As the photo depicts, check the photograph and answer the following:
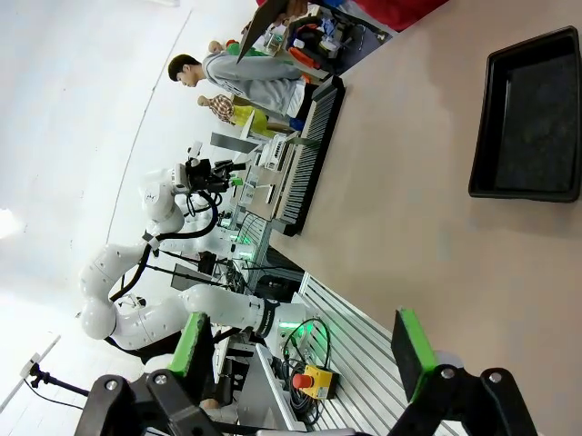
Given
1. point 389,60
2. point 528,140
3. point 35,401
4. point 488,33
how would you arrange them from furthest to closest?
point 35,401, point 389,60, point 488,33, point 528,140

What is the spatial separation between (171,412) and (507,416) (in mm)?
99

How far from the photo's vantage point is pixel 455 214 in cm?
37.5

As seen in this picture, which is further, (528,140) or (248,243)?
(248,243)

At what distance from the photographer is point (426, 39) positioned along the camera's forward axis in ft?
1.72

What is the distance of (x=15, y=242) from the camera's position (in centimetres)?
406.6

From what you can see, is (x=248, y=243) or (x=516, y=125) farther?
(x=248, y=243)

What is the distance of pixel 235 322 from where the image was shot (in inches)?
38.48

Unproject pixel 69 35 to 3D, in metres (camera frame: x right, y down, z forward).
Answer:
(-3.583, -3.053, 3.733)

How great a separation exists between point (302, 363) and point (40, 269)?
5435mm

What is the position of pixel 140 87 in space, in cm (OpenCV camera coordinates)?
(-229.6, -208.6, 428.9)

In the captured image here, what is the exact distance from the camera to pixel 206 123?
4702 mm

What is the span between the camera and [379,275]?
496 millimetres

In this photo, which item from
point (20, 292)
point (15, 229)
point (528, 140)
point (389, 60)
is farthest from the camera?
point (15, 229)

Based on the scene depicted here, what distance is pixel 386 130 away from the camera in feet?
1.99

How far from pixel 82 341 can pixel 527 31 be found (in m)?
4.61

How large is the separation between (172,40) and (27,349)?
470.3 centimetres

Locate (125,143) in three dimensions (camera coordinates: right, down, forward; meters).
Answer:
(-2.507, -1.241, 4.399)

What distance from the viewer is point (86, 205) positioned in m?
4.39

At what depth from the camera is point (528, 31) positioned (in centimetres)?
28.2

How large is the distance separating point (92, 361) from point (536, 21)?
4305mm

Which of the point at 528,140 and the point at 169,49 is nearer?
the point at 528,140

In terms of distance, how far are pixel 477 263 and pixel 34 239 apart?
5882mm
